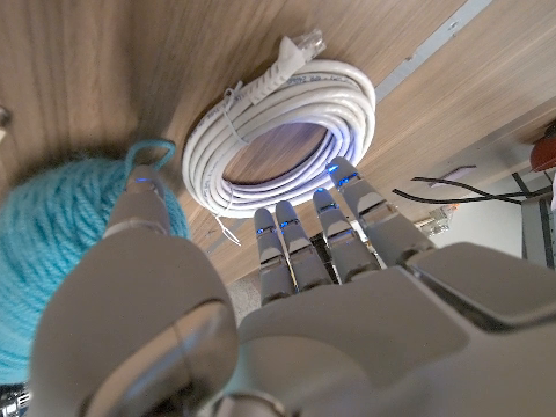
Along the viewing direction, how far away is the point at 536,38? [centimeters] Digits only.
22.3

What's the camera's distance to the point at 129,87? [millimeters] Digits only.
124

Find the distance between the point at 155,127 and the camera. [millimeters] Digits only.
152

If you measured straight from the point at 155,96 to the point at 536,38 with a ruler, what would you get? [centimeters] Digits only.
28.1

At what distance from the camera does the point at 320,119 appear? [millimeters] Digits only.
168

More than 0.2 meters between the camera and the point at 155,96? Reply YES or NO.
NO.

